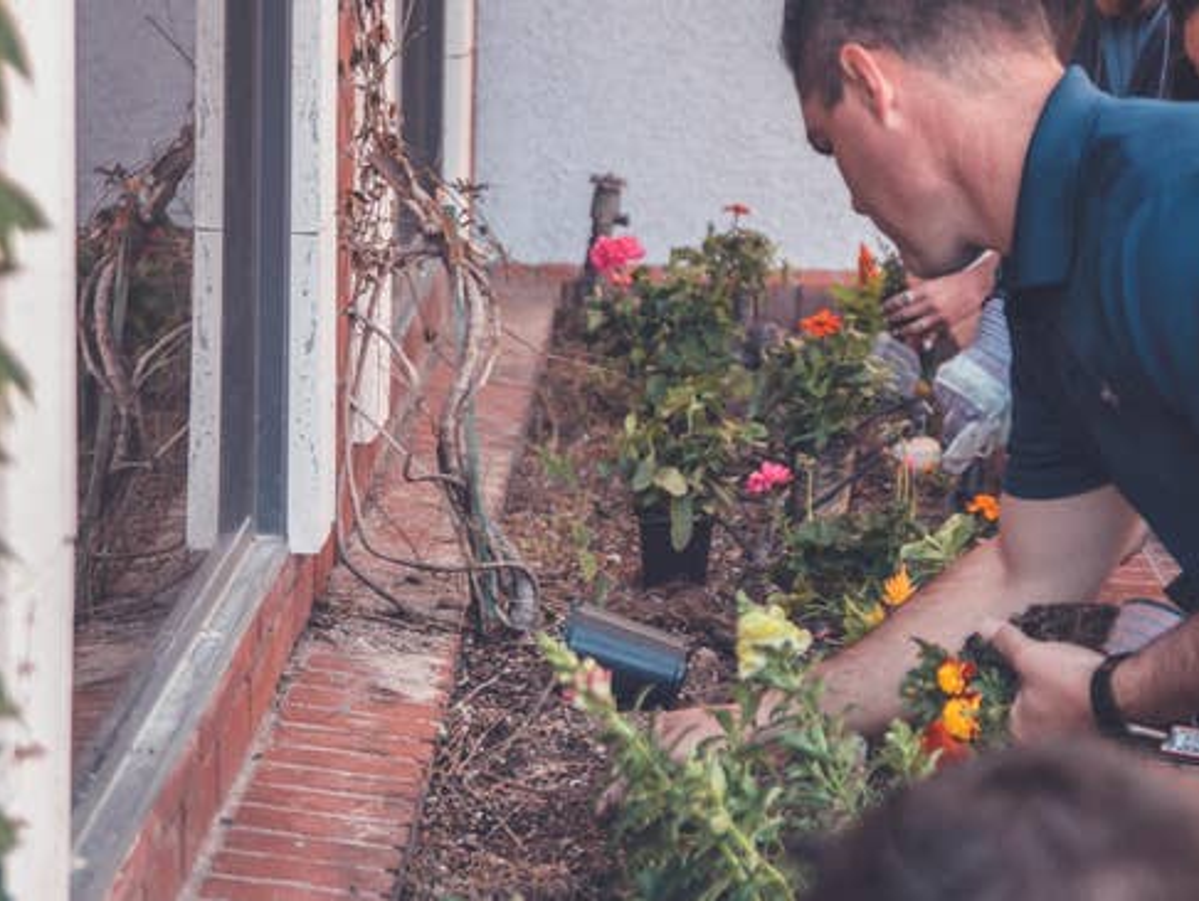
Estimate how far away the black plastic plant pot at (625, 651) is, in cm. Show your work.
Edge pixels: (560, 632), (687, 675)
Physical size ≈ 17.7 cm
Size in the image = √((687 − 560)² + (675 − 632)²) = 134 px
Focal length ≈ 2300 px
Depth = focal length × physical size ÷ size in the image = 2300 × 17.7 ÷ 134 = 303.8 cm
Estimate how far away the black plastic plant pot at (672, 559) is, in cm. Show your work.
Edge pixels: (662, 508), (662, 587)
Physical size ≈ 16.2 cm
Size in the image = 587 − 508 = 79 px
Depth = focal length × physical size ÷ size in the image = 2300 × 16.2 ÷ 79 = 471.6 cm
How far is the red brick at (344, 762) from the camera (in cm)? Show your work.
Edge pixels: (261, 758), (425, 768)
Physical size ≈ 24.3 cm
Size in the image = √((425 − 261)² + (768 − 758)²) = 164 px
Depth = focal length × physical size ÷ size in the image = 2300 × 24.3 ÷ 164 = 340.8 cm
